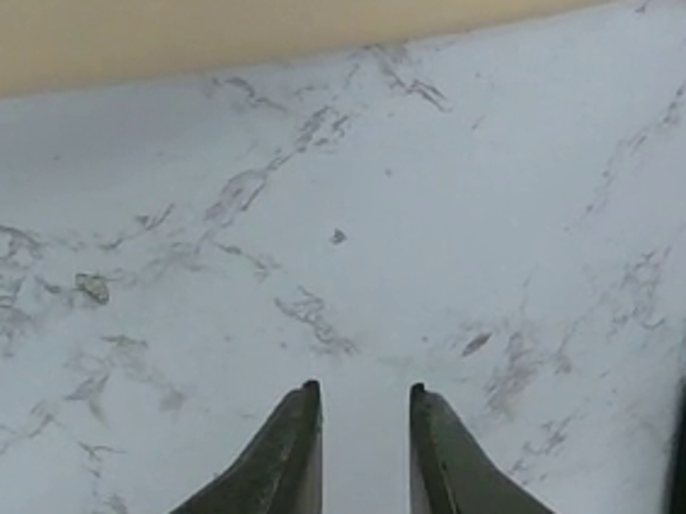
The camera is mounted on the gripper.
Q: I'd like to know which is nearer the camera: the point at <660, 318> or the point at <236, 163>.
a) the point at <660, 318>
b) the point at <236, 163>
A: b) the point at <236, 163>
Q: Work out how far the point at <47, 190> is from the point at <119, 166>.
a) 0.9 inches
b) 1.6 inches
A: a) 0.9 inches
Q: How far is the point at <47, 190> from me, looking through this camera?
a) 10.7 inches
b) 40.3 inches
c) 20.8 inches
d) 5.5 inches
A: a) 10.7 inches
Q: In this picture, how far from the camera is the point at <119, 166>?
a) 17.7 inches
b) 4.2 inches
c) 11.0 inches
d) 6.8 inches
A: c) 11.0 inches
